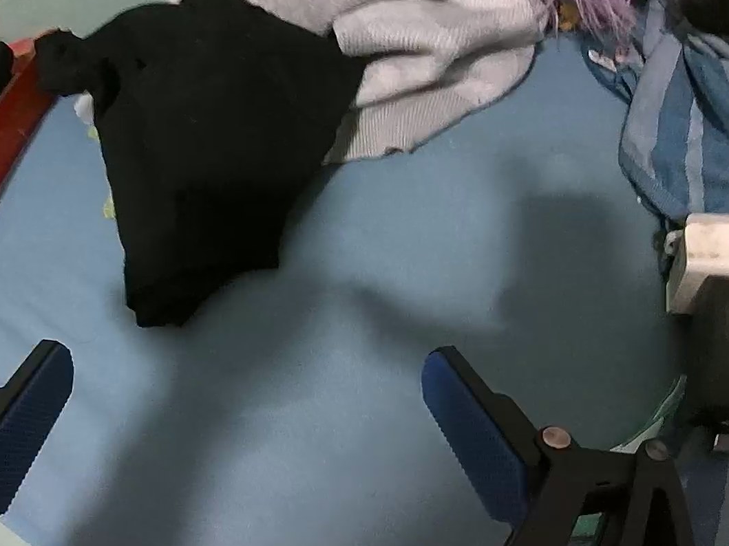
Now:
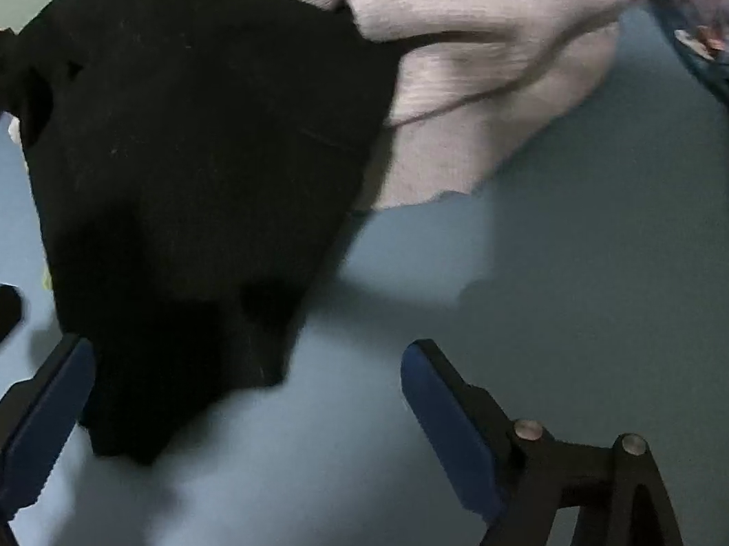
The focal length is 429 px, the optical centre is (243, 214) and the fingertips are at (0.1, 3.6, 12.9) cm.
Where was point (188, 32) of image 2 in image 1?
[243, 49]
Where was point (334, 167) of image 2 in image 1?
[316, 129]
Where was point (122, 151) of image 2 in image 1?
[198, 122]
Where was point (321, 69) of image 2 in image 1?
[314, 71]
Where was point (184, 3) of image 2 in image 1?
[239, 29]
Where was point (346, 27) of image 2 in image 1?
[332, 47]
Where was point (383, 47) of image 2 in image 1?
[353, 60]
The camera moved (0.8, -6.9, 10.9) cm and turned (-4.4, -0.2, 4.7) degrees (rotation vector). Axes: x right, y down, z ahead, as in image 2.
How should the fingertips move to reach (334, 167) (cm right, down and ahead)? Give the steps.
Match in image 1: (316, 129)
Lens distortion: small
With the camera's turn undone = (316, 129) rotated by (4.4, 0.2, -4.7) degrees = (310, 88)
Parallax in y = 88 − 167 = -79 px
Pixels from centre = 88 − 214 = -126 px
Depth = (focal length × move down − pixels from centre × move ahead) ÷ parallax = (429 × (-6.9) − (-126) × 10.9) ÷ (-79) = (-2960.1 − (-1373.4)) ÷ (-79) = -1586.7 ÷ (-79) = 20.1 cm
Right of the camera ≈ 4.4 cm
Down from the camera ≈ -2.3 cm
Offset = (right, down, depth) − fingertips = (4.4, -2.3, 20.1) − (0.1, 3.6, 12.9) = (4.3, -5.9, 7.2) cm
If I closed now, would that point be between the fingertips? no
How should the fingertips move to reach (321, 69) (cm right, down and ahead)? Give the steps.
Match in image 1: (314, 71)
Lens distortion: too large to triangulate
Depth ≈ 19.5 cm
Right of the camera ≈ 3.8 cm
Down from the camera ≈ -7.0 cm
Offset = (right, down, depth) − fingertips = (3.8, -7.0, 19.5) − (0.1, 3.6, 12.9) = (3.7, -10.6, 6.6) cm
If I closed now, would that point be between the fingertips? no
